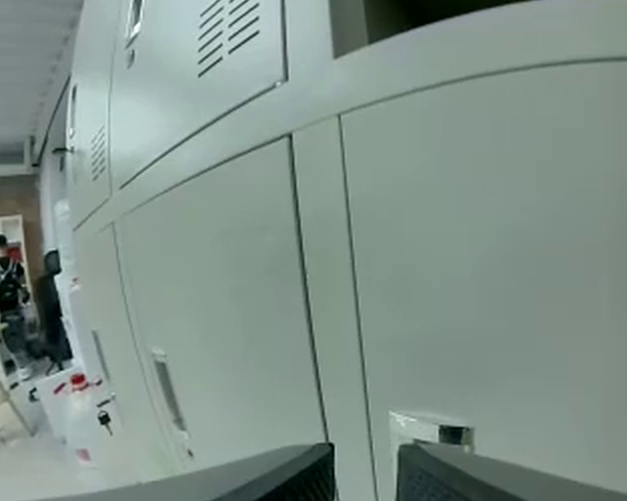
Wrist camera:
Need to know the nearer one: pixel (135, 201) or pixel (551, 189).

pixel (551, 189)

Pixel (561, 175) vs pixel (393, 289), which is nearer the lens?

pixel (561, 175)

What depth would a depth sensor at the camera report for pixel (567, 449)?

81 millimetres

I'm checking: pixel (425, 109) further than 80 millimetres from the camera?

yes

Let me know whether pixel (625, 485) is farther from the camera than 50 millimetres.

yes

